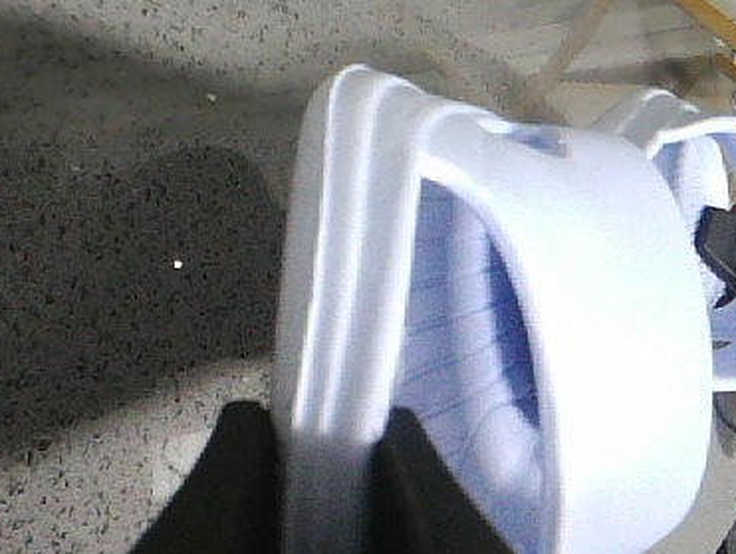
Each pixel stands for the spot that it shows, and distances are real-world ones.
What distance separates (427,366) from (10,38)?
0.145 metres

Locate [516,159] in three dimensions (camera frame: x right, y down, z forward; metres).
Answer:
(0.022, -0.017, 0.143)

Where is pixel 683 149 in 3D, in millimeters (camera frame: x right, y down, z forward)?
(132, -54, 417)

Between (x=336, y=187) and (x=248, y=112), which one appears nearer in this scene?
(x=336, y=187)

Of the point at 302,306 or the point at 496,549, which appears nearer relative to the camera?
the point at 496,549

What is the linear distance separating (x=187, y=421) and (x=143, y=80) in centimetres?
10.1

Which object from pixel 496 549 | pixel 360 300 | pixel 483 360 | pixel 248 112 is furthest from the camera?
pixel 248 112

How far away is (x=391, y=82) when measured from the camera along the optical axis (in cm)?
12.9

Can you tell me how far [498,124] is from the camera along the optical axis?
0.490 ft

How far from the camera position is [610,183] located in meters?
0.161

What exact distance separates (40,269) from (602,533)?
15.2 centimetres

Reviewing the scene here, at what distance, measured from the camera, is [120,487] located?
26.4 cm

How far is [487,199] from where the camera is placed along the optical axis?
5.26 inches

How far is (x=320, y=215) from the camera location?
11.2 cm

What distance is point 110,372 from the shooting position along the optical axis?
10.31 inches

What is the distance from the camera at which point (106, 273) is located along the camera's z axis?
10.29 inches

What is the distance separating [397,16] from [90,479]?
0.874ft

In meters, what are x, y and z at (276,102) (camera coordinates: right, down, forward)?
(-0.032, -0.062, 0.343)

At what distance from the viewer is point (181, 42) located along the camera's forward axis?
0.965 ft

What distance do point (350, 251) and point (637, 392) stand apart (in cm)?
6.3

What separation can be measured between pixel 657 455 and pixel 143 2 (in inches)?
7.74

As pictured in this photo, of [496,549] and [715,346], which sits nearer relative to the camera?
[496,549]

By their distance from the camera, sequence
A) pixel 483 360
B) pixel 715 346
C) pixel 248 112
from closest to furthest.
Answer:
pixel 483 360 < pixel 248 112 < pixel 715 346
